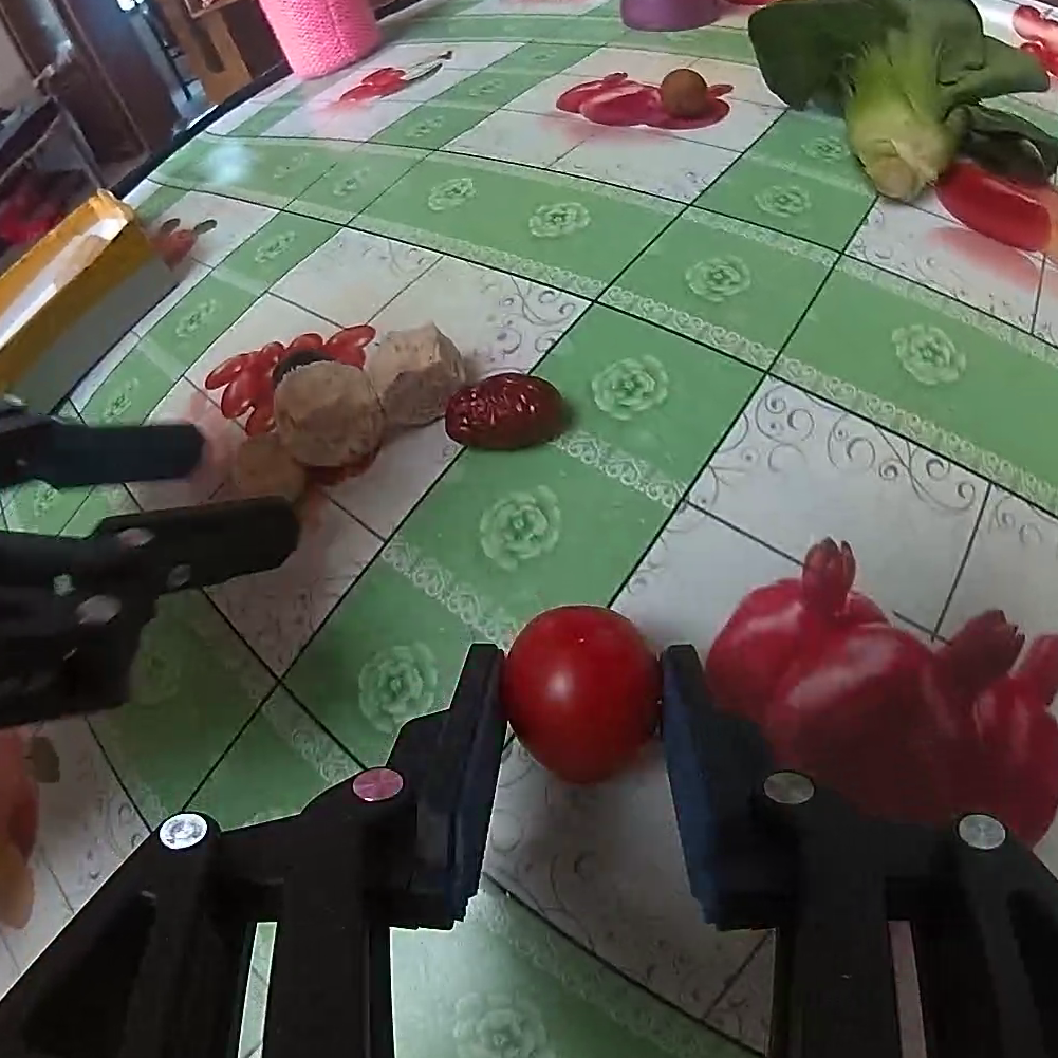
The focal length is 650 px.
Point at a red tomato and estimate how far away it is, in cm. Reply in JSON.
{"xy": [579, 693], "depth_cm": 10.5}
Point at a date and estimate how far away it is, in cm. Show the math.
Location: (502, 412)
Edges: (446, 411), (571, 411)
Apparent size = 571 − 446 = 125 px
Actual size ≈ 3.2 cm
Distance from the camera = focal length × actual size / apparent size = 650 × 3.2 / 125 = 16.6 cm
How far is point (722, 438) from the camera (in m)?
0.16
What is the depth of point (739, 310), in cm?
18.4
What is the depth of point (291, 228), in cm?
26.6
